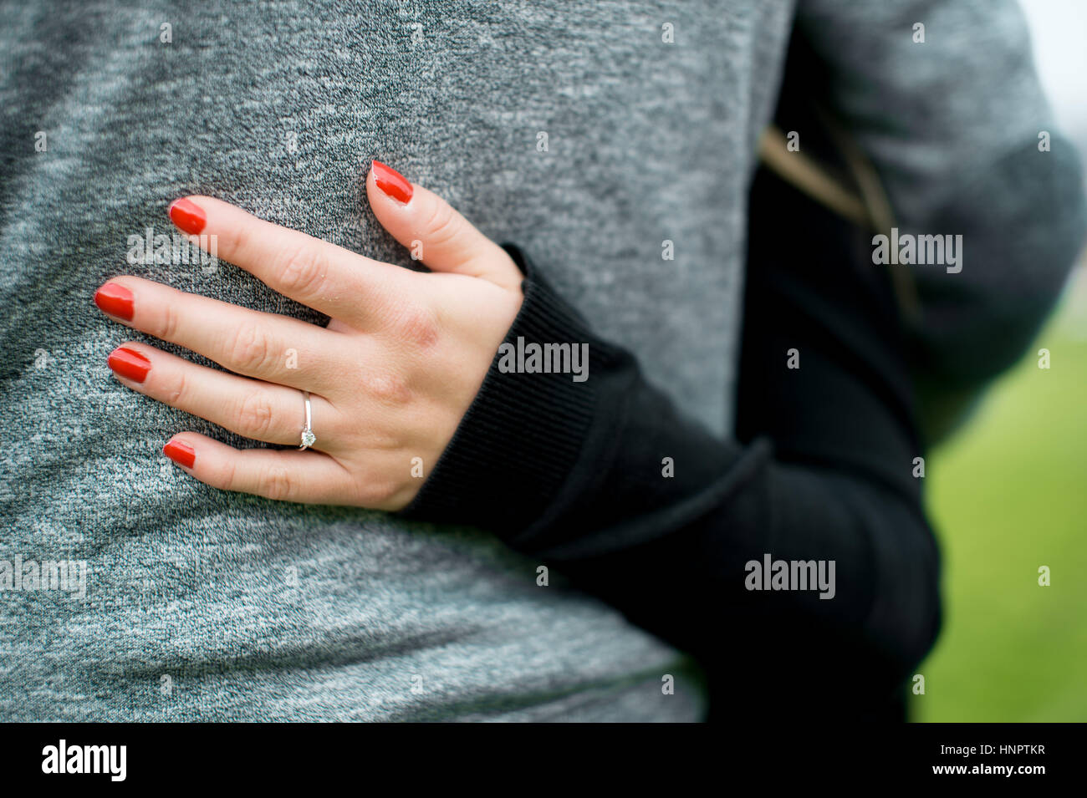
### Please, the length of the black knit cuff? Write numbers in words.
One hundred one millimetres

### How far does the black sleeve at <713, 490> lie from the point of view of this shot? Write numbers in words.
Four hundred twenty-two millimetres

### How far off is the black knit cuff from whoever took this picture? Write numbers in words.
Three hundred seventy-eight millimetres

